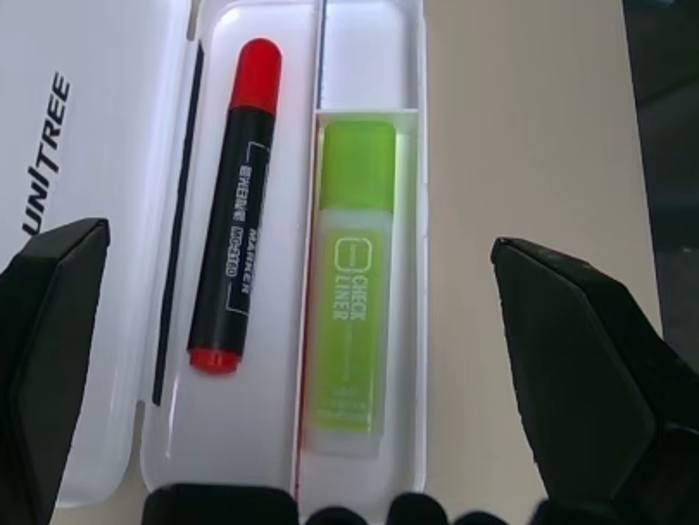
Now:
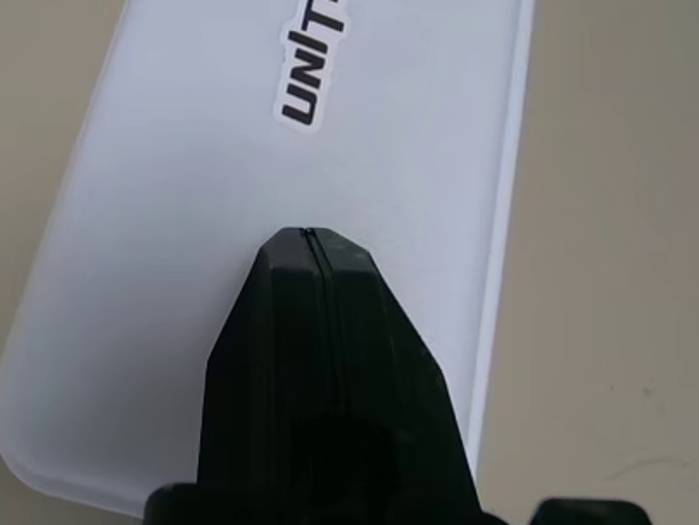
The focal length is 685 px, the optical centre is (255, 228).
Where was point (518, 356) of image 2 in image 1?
[469, 389]
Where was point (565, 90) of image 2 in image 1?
[477, 195]
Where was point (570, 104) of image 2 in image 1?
[482, 204]
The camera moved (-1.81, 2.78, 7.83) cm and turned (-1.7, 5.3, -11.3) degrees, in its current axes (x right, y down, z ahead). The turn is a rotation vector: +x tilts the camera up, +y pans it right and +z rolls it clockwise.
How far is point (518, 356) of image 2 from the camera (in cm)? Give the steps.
Same point in image 1: (469, 389)
Lens distortion: small
With the camera's turn undone = (469, 389) rotated by (1.7, -5.3, 11.3) degrees = (368, 396)
Disparity in x = 368 - 518 = -150 px
Pixels from centre = 368 - 255 = 113 px
Depth = (focal length · move right - pixels from centre · move ahead) / disparity = (685 · (-1.81) - 113 · 7.83) / (-150) = (-1239.85 - 884.79) / (-150) = -2124.64 / (-150) = 14.2 cm
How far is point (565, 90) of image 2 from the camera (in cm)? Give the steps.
Same point in image 1: (477, 195)
Lens distortion: small
With the camera's turn undone = (477, 195) rotated by (1.7, -5.3, 11.3) degrees = (413, 213)
Disparity in x = 413 - 565 = -152 px
Pixels from centre = 413 - 255 = 158 px
Depth = (focal length · move right - pixels from centre · move ahead) / disparity = (685 · (-1.81) - 158 · 7.83) / (-152) = (-1239.85 - 1237.14) / (-152) = -2476.99 / (-152) = 16.3 cm
